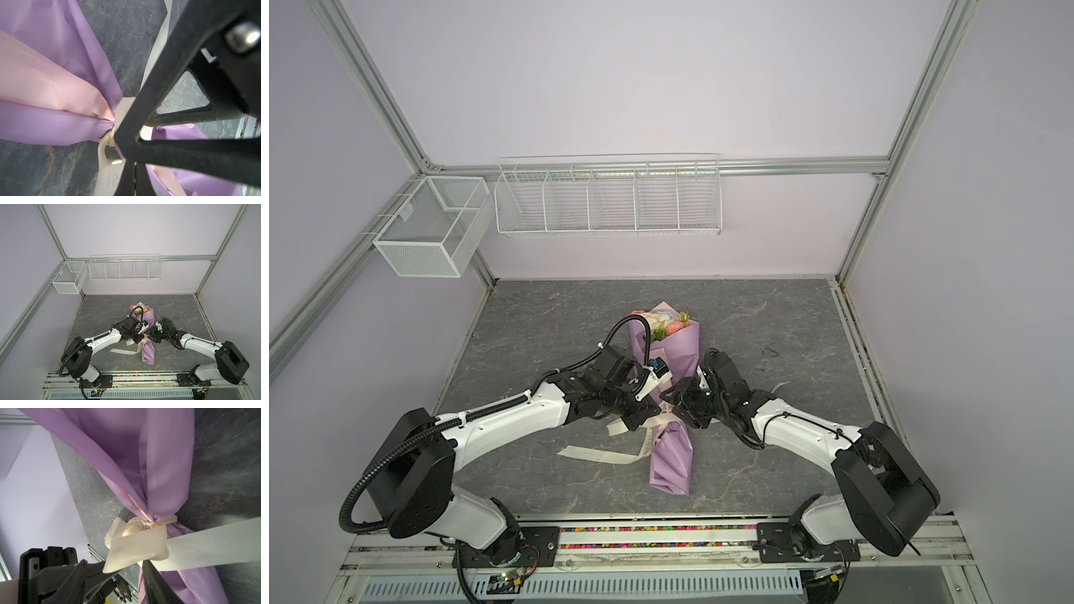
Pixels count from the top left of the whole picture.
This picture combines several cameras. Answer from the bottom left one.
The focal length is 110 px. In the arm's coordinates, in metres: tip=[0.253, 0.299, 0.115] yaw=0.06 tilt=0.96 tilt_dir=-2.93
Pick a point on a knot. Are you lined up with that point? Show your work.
Knot: pixel (152, 523)
Where the gripper would land if lowered vertically: (176, 516)
Error right in the image ≈ -0.008 m
Error up in the image ≈ 0.008 m (measured in the arm's xy plane; from this camera angle, the point appears below the landing spot)
Image right, in the arm's axes = (cos(yaw), sin(yaw)) = (cos(0.06), sin(0.06)) = (0.998, 0.060)
Image up, in the arm's axes = (-sin(yaw), cos(yaw)) = (-0.060, 0.998)
Move = error right × image right + error up × image up = -0.008 × (0.998, 0.060) + 0.008 × (-0.060, 0.998) = (-0.008, 0.008) m
Goal = tip + move = (0.253, 0.299) + (-0.008, 0.008) = (0.245, 0.307) m
Length of the move = √((-0.008)² + 0.008²) = 0.011 m
Lined up (within 0.02 m)? 0.011 < 0.02, so yes
